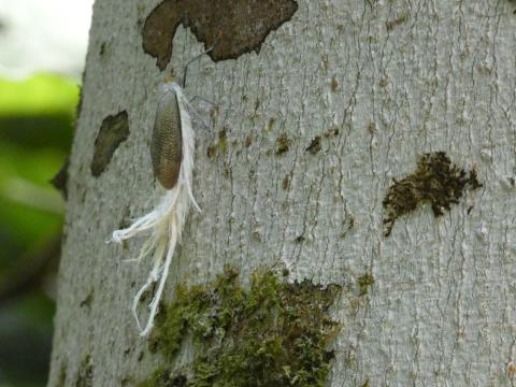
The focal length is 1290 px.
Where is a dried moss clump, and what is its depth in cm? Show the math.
Position in the image: (428, 188)
Edge pixels: (385, 209), (474, 170)
Span in the image = √((474 − 385)² + (209 − 170)²) = 97 px
True span ≈ 3.1 cm
Depth = focal length × true span / span in the image = 1290 × 3.1 / 97 = 41.2 cm
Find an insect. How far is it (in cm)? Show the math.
Position in the image: (173, 197)
Edge pixels: (145, 334), (195, 57)
Span in the image = √((195 − 145)² + (334 − 57)²) = 281 px
True span ≈ 9.8 cm
Depth = focal length × true span / span in the image = 1290 × 9.8 / 281 = 45.0 cm
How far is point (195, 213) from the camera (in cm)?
44.8
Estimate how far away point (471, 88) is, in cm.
41.8
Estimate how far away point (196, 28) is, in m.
0.468
